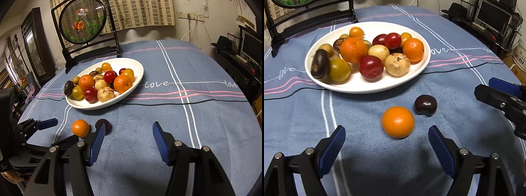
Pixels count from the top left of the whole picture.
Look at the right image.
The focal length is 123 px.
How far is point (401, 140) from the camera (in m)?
0.144
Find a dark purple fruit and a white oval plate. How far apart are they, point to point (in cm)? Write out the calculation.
Dark purple fruit: pixel (425, 105), depth: about 15.4 cm
White oval plate: pixel (412, 75), depth: about 16.8 cm
Offset in the image plane: about 4.3 cm
Depth offset = 16.8 - 15.4 = 1.4 cm
Distance = sqrt(offset in the image plane^2 + depth offset^2) = sqrt(4.3^2 + 1.4^2) = 4.5 cm
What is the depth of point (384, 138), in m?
0.146
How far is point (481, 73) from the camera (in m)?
0.225
